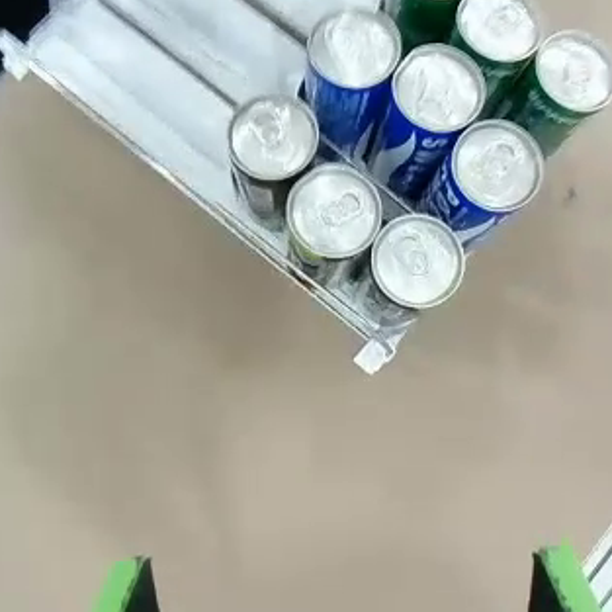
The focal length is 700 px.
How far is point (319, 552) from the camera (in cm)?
49.1
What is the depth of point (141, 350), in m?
0.490
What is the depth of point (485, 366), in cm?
50.8
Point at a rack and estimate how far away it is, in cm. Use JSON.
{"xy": [192, 24], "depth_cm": 49.8}
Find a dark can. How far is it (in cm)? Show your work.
Location: (274, 126)
Edges: (228, 134), (302, 171)
Span in pixels = √((302 − 228)² + (171 − 134)²) = 83 px
True span ≈ 4.7 cm
Depth = focal length × true span ÷ span in pixels = 700 × 4.7 ÷ 83 = 39.6 cm
